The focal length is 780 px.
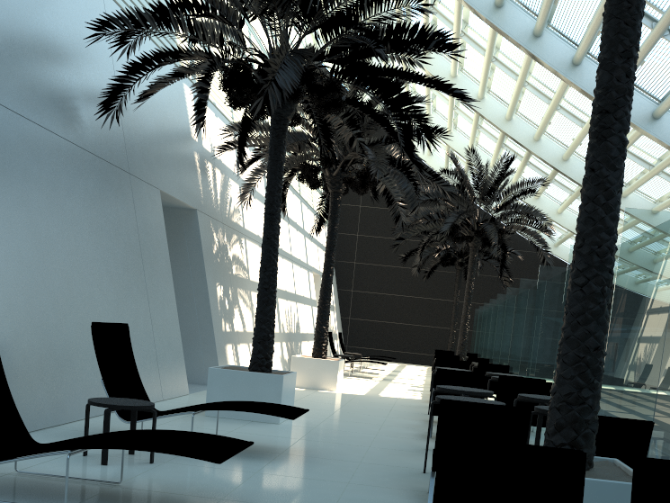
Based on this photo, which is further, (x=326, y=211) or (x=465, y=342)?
(x=465, y=342)

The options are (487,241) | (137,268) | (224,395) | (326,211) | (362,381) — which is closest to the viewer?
(224,395)

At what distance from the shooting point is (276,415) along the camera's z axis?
24.1ft

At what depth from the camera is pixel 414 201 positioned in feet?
52.4

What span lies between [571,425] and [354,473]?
2.93 metres

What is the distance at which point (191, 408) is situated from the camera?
7.68 metres

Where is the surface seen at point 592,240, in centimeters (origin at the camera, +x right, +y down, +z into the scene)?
(155, -7, 477)

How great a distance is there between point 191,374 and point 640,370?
9719 mm

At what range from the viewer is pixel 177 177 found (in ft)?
46.8

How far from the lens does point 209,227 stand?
15.8 m

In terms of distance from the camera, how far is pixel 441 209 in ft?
78.1

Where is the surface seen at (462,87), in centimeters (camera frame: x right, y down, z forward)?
(355, -440, 2297)

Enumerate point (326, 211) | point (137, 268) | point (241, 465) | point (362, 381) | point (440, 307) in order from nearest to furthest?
1. point (241, 465)
2. point (137, 268)
3. point (326, 211)
4. point (362, 381)
5. point (440, 307)

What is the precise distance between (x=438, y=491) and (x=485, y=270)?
3191 cm

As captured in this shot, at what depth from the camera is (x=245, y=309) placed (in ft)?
58.0

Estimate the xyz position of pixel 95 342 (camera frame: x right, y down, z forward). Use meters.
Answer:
(-2.30, 0.88, 7.69)

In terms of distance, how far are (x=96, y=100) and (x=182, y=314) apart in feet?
15.9

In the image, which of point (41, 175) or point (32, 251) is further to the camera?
point (41, 175)

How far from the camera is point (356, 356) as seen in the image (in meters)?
35.2

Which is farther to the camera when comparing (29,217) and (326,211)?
(326,211)

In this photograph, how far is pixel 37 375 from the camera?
321 inches

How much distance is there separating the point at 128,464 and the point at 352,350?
2890 centimetres

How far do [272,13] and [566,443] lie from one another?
23.6 ft
